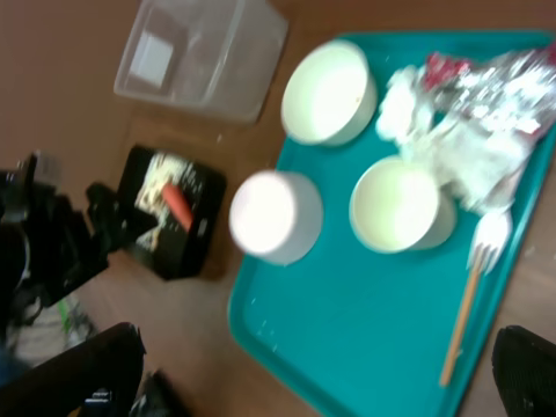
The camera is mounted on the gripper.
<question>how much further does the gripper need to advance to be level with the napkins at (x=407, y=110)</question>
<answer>around 31.6 cm</answer>
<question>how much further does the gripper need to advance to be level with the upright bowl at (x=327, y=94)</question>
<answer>around 40.7 cm</answer>
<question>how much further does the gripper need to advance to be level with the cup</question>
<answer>around 21.6 cm</answer>
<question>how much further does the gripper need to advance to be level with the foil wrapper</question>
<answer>around 25.6 cm</answer>
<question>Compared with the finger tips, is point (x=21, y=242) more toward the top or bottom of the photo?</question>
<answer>top</answer>
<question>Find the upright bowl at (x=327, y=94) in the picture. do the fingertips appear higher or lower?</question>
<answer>lower</answer>
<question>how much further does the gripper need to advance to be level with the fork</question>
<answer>around 19.3 cm</answer>
